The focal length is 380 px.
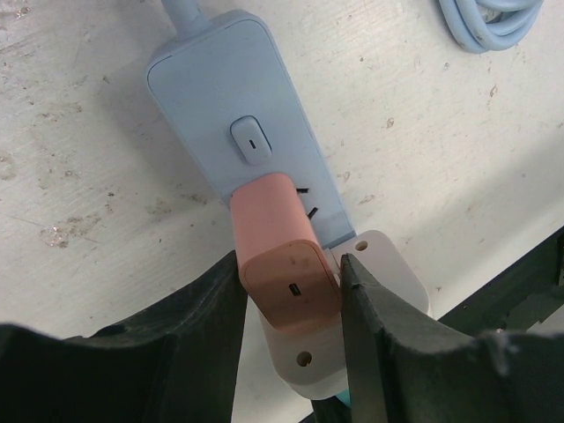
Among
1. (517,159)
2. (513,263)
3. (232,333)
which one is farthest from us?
(513,263)

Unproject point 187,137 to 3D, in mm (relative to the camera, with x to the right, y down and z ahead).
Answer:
(-32, -25, 132)

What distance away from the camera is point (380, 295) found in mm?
96

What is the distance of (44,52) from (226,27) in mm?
62

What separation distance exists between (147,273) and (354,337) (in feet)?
0.405

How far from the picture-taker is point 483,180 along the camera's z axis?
257 millimetres

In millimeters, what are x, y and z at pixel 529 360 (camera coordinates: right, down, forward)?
(21, 13, 31)

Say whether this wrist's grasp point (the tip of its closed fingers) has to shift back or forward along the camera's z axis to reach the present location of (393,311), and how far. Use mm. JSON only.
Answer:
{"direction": "back", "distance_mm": 64}

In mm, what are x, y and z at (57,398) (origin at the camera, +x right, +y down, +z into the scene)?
(-24, 20, 41)

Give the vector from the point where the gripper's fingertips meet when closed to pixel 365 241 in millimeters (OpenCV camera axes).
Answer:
(33, -5, 22)

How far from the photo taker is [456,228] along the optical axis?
268 millimetres

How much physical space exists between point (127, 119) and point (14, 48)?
0.038 metres

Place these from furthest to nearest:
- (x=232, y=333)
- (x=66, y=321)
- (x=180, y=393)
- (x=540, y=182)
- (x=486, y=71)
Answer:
(x=540, y=182)
(x=486, y=71)
(x=66, y=321)
(x=232, y=333)
(x=180, y=393)

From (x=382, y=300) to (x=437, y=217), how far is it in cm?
18.0

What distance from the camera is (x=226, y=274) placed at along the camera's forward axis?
0.378ft

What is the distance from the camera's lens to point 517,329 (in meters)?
0.387

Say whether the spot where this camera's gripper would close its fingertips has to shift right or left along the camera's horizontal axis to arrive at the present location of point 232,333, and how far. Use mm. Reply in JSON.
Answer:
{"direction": "left", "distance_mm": 19}

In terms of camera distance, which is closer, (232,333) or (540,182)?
(232,333)

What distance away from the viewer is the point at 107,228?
164 millimetres

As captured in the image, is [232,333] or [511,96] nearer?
[232,333]

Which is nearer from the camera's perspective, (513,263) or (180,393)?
(180,393)

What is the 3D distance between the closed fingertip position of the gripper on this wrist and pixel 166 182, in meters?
0.064

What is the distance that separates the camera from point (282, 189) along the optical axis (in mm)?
139

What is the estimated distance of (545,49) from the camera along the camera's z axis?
227mm

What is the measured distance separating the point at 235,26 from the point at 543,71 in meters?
0.220

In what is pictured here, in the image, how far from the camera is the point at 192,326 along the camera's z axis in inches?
3.05
